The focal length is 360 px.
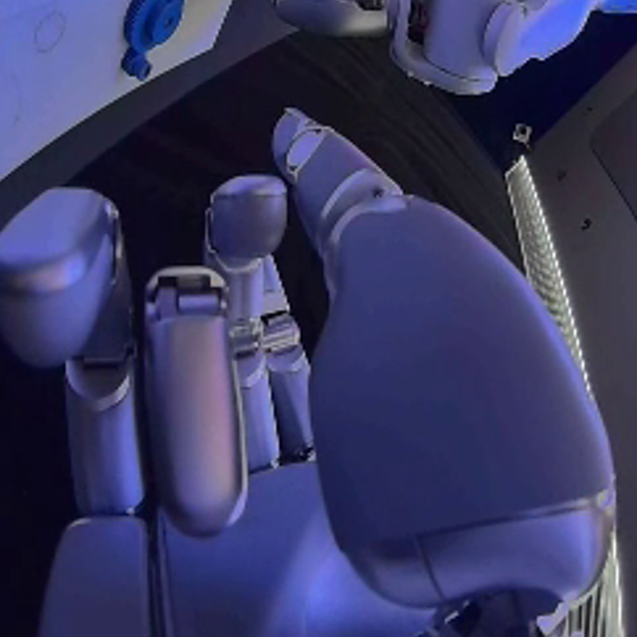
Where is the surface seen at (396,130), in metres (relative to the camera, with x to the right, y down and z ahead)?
(0.413, -0.798, 1.743)

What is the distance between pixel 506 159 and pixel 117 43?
9.775 ft

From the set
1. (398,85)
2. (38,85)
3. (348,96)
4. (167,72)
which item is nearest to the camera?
(38,85)

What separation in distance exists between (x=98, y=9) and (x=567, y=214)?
242.5cm

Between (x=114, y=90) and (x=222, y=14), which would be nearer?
(x=114, y=90)

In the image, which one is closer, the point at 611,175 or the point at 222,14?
the point at 222,14

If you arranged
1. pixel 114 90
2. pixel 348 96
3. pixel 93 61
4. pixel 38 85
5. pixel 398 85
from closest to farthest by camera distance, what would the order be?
pixel 38 85
pixel 93 61
pixel 114 90
pixel 348 96
pixel 398 85

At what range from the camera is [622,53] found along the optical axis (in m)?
1.834

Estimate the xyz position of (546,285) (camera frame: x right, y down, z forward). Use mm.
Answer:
(1311, -118, 1791)

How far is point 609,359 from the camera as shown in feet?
4.203

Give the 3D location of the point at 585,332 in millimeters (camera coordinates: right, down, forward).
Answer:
(1298, 99, 1444)

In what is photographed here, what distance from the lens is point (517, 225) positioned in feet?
7.422

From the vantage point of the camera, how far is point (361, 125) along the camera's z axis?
1.546 metres

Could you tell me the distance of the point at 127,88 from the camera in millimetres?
273

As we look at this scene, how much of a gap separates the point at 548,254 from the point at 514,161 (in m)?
0.966

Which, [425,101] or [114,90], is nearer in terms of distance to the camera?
[114,90]

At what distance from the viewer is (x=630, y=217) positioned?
4.619 feet

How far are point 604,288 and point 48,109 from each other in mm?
2045

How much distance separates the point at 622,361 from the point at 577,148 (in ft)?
4.686

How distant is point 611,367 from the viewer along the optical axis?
125.5cm

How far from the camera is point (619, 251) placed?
1.411 m

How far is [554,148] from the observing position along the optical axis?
7.179 feet

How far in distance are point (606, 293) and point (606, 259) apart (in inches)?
7.14
